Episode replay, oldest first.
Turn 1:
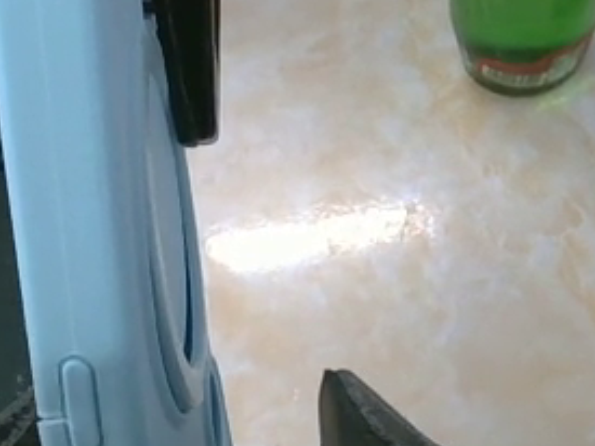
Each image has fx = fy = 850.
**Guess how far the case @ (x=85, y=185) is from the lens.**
86 mm

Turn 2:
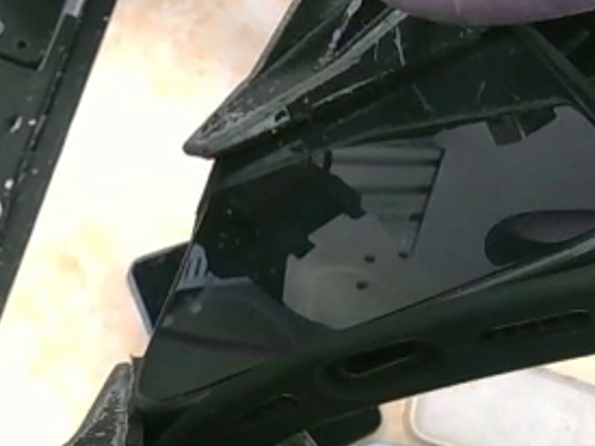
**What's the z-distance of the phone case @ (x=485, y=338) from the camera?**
115 mm

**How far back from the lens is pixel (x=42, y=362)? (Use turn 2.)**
488 mm

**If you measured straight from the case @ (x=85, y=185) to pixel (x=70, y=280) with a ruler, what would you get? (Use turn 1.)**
10 mm

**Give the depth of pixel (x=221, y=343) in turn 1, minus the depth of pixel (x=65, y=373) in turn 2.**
-78 mm

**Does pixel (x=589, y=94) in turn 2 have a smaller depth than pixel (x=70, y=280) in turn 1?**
no

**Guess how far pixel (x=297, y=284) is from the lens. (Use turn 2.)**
143 mm

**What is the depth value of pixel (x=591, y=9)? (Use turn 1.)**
389 mm

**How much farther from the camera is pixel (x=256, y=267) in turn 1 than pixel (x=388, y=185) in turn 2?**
269 mm

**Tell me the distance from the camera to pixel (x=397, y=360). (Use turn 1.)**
393 mm

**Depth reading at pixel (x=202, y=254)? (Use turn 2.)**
171 mm

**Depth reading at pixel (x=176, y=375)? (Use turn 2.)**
132 mm

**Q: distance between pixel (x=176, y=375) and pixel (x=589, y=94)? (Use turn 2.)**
83 mm

